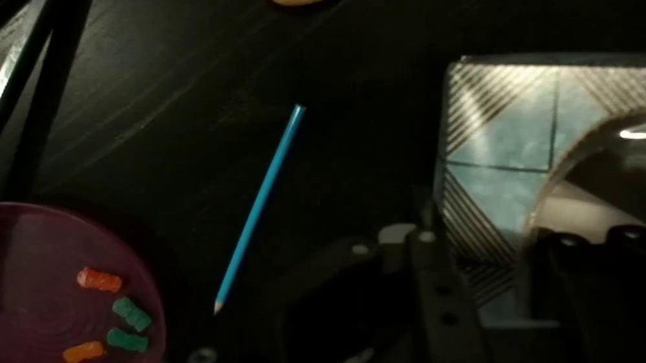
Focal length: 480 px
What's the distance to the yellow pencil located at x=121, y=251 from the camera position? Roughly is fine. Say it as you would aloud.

No yellow pencil in view

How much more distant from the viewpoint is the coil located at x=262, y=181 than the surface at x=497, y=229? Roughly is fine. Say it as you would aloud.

No coil visible

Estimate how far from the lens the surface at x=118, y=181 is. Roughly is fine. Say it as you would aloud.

Thirty-four centimetres

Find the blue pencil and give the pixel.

x=260, y=203

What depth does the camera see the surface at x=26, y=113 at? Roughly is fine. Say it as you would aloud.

Thirty-three centimetres

